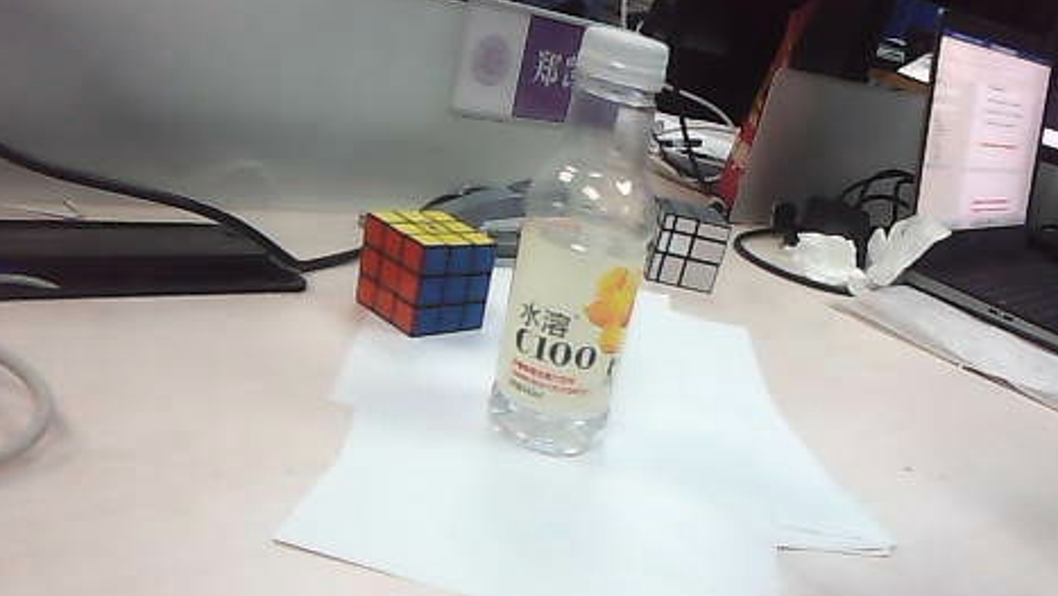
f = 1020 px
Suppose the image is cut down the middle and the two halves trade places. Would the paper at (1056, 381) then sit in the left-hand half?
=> yes
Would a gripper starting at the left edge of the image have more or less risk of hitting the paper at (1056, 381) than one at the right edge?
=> less
